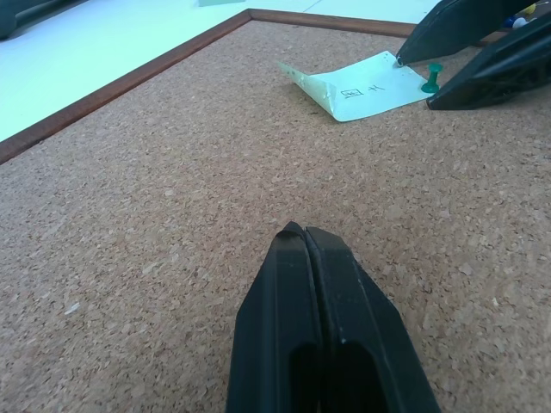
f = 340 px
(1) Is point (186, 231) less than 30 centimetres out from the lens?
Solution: yes
